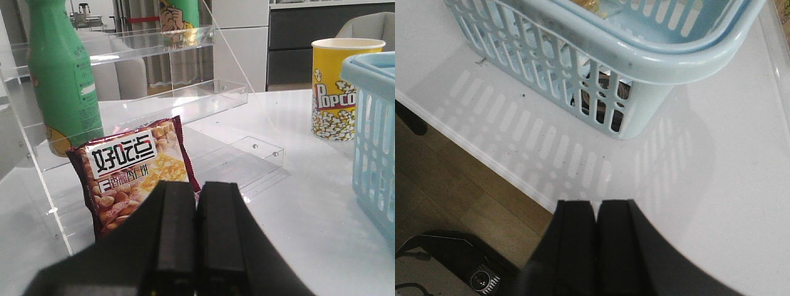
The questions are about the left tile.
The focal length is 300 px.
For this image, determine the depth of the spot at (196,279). ~7.3 centimeters
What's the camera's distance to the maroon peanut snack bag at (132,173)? ~37.0 centimeters
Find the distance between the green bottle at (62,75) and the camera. ~33.5 centimeters
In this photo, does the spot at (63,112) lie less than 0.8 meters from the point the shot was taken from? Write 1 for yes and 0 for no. 1
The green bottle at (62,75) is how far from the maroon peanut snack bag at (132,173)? ~13.8 centimeters
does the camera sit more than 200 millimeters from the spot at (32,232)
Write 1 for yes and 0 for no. 1
